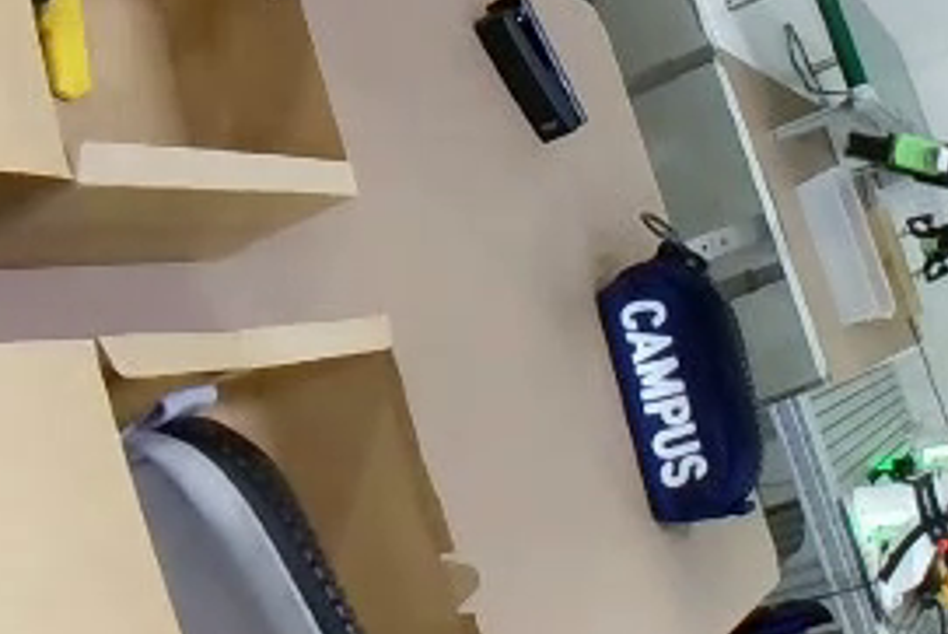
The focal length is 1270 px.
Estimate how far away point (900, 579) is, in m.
2.03
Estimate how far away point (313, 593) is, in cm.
44.2
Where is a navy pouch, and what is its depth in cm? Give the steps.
Pixel: (669, 324)
Edges: (652, 257), (719, 515)
Span in the image = sqrt((719 - 652)^2 + (515 - 257)^2) = 267 px
Real span: about 21.3 cm
Depth = focal length * real span / span in the image = 1270 * 21.3 / 267 = 101.3 cm
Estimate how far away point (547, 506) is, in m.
0.82
